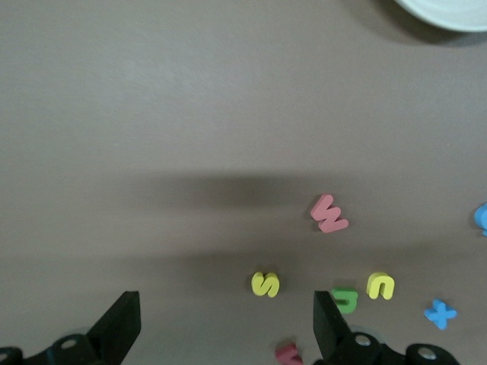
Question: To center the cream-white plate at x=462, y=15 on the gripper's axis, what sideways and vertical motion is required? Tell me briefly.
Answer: Move the gripper 18.2cm right and 19.1cm up.

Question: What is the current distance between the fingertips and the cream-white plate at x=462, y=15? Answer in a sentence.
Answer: The gap between the jaw tips and the cream-white plate at x=462, y=15 is about 27.7cm.

